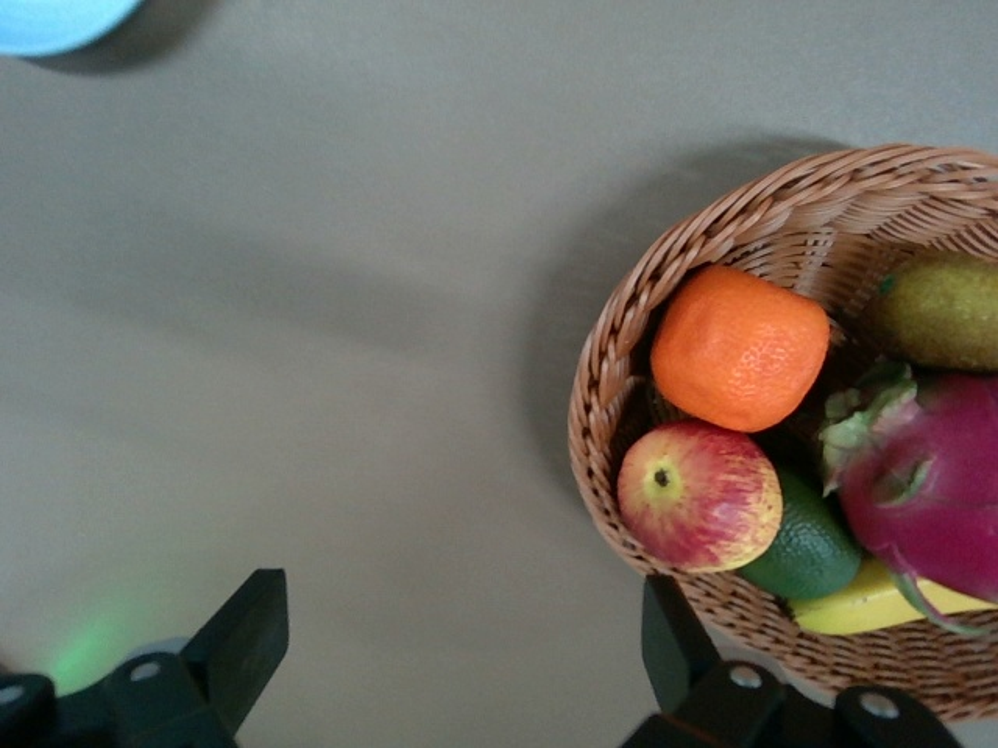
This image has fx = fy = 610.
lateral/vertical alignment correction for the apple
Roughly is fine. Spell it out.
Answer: Right by ninety-two millimetres, then up by nine millimetres
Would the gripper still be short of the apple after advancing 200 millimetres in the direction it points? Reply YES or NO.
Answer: NO
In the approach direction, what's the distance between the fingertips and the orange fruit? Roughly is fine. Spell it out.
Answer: Ninety millimetres
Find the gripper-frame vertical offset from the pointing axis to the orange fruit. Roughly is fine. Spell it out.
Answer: Up by sixty-nine millimetres
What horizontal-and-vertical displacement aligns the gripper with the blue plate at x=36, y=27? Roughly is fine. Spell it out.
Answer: Left by two hundred twelve millimetres, then up by two hundred nineteen millimetres
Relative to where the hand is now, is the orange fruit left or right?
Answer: Right
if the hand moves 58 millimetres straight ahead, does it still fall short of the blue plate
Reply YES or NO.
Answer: YES
